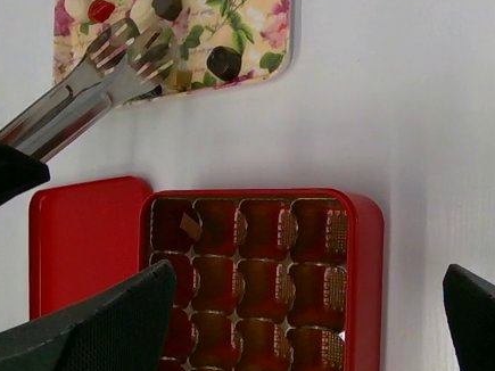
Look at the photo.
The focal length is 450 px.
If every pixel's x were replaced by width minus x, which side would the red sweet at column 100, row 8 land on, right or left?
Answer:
right
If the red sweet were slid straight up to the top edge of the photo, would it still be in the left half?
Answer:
yes
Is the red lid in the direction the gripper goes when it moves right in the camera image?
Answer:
no
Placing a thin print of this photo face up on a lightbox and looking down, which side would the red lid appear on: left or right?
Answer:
left
